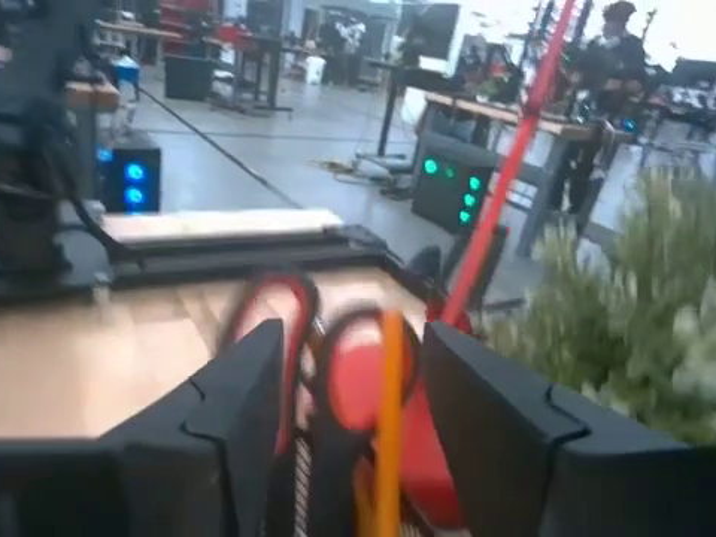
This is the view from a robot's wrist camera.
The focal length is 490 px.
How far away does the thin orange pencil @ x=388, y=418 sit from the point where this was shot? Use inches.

6.7

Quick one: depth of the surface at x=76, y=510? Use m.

0.033

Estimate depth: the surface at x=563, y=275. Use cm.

20.6

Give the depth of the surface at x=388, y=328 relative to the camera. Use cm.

17.5

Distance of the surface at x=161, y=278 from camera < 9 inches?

No.

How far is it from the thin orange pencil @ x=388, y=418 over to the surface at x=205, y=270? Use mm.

344

